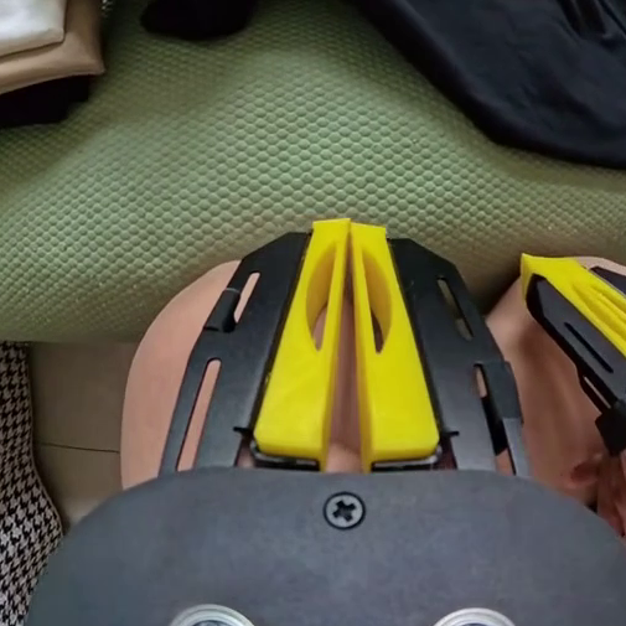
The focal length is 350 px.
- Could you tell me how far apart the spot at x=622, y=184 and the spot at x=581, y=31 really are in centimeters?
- 14 cm
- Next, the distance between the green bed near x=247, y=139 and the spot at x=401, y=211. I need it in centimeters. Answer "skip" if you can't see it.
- 10 cm
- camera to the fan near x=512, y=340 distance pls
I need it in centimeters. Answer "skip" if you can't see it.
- skip
